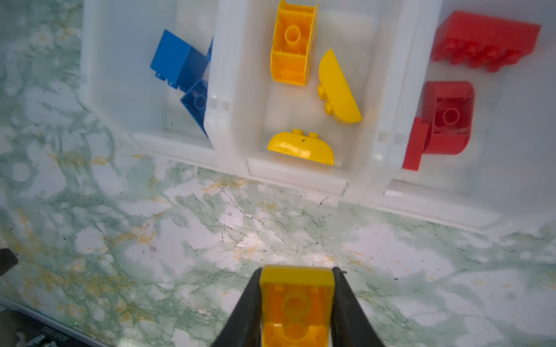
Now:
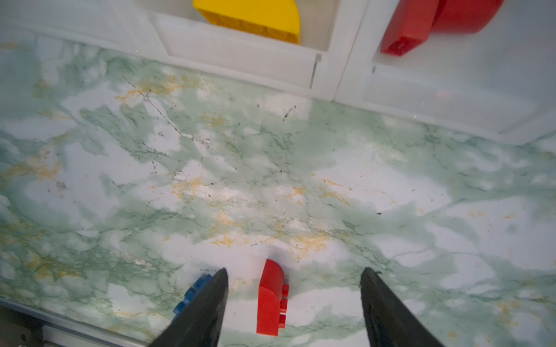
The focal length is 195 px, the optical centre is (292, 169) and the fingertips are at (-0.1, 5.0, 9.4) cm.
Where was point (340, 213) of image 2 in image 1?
[364, 277]
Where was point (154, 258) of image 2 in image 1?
[214, 308]
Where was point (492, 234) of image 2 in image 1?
[494, 300]
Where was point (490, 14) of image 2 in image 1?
[463, 144]
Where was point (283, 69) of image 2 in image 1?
[323, 187]
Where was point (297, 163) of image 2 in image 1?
[329, 237]
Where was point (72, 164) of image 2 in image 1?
[163, 233]
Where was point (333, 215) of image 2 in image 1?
[358, 279]
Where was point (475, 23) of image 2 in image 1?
[454, 149]
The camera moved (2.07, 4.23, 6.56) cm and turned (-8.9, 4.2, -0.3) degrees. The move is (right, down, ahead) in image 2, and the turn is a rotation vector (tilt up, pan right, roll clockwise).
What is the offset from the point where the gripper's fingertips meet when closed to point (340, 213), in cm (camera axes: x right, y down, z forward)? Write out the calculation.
In image 1: (364, 277)
Lens distortion: small, but non-square pixels can throw off triangulation
Estimated depth: about 17.2 cm
Right of the camera: about 4.2 cm
Down from the camera: about 3.7 cm
From the fingertips = (right, down, depth) - fingertips = (4.2, 3.7, 17.2) - (-0.1, 5.0, 9.4) = (4.3, -1.3, 7.8) cm
Would the fingertips close on that exact spot? no
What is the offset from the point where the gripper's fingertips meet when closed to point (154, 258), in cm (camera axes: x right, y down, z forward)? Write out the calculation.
In image 1: (214, 308)
Lens distortion: small
Without the rotation = (214, 308) rotated by (8.9, -4.2, 0.3) degrees = (204, 270)
Disparity in x = 204 - 154 = 50 px
Pixels from centre = 204 - 292 = -88 px
Depth = (focal length * move right - pixels from centre * move ahead) / disparity = (195 * 2.07 - (-88) * 6.56) / 50 = (403.65 - (-577.28)) / 50 = 980.93 / 50 = 19.6 cm
Right of the camera: about -14.1 cm
Down from the camera: about 8.5 cm
From the fingertips = (right, down, depth) - fingertips = (-14.1, 8.5, 19.6) - (-0.1, 5.0, 9.4) = (-14.0, 3.5, 10.2) cm
Would the fingertips close on that exact spot? no
